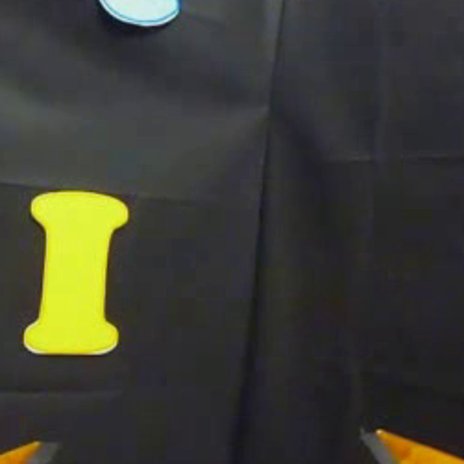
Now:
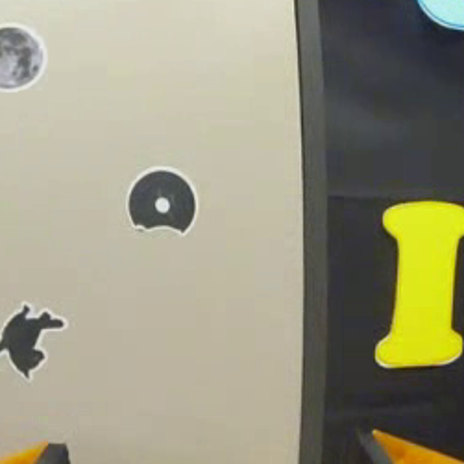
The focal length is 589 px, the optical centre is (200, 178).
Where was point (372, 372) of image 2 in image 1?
[19, 356]
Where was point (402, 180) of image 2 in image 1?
[56, 169]
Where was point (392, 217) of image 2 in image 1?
[41, 205]
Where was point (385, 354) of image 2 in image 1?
[33, 339]
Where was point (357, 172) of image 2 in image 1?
[8, 159]
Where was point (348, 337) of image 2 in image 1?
out of view
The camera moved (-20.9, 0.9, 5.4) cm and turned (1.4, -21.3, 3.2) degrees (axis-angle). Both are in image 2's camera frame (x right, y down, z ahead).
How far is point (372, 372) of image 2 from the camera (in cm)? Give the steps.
Same point in image 1: (19, 356)
Lens distortion: too large to triangulate
Depth: about 89.4 cm
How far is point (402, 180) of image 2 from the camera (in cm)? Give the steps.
Same point in image 1: (56, 169)
Lens distortion: too large to triangulate
Depth: about 92.9 cm
